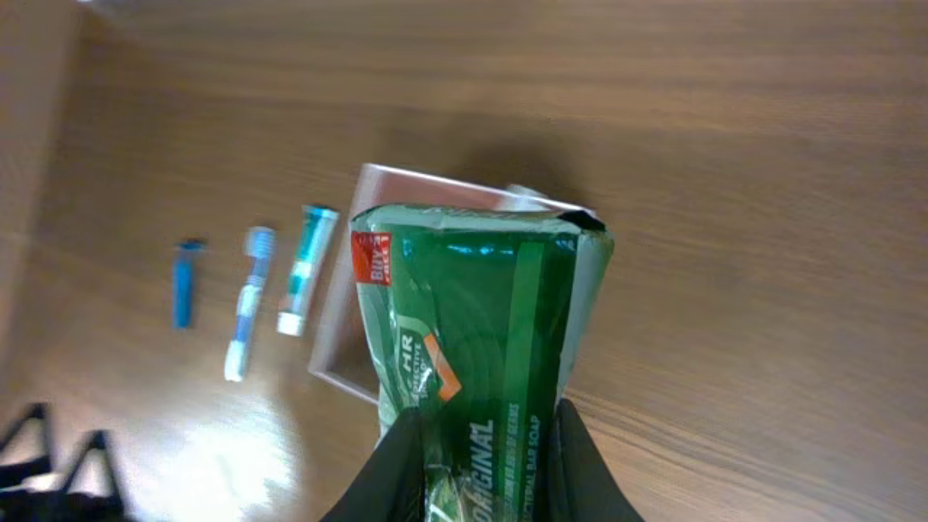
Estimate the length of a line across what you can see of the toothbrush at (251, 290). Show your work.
Real size ≈ 19.1 cm
Opposite edges: (236, 380), (263, 226)
Apparent size = √((263 − 236)² + (380 − 226)²) = 156 px
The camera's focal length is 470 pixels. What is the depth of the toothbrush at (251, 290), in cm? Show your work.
Distance from the camera = focal length × real size / apparent size = 470 × 19.1 / 156 = 57.5 cm
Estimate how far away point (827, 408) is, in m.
0.338
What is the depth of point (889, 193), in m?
0.337
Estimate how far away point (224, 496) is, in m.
0.562
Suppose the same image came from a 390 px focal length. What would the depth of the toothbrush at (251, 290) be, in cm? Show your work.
Distance from the camera = focal length × real size / apparent size = 390 × 19.1 / 156 = 47.8 cm
